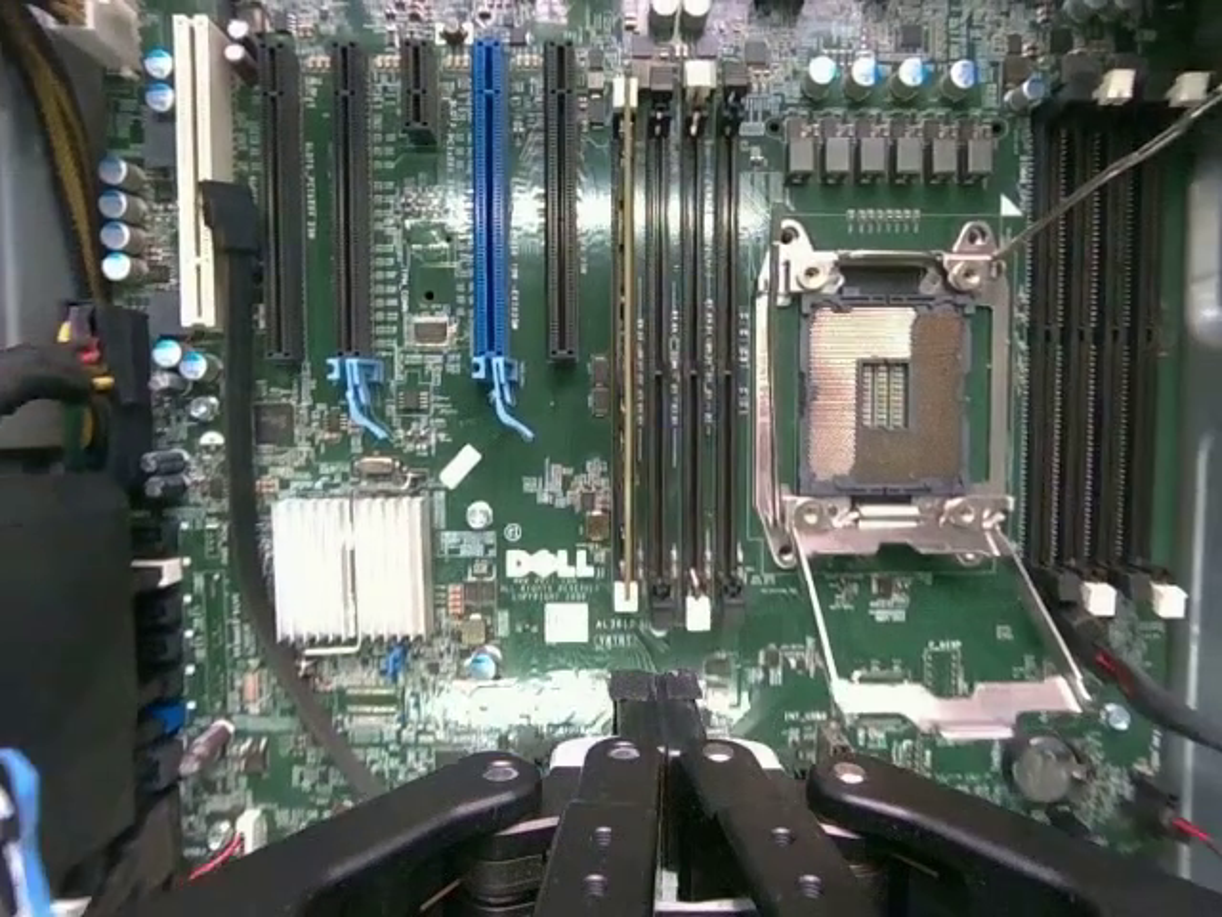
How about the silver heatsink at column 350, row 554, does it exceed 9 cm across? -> no
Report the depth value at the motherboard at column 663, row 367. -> Looks like 22.3 cm.
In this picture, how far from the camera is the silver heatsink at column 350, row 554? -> Around 22.0 cm.
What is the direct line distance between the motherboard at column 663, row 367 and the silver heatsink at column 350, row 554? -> Just about 10.7 cm.
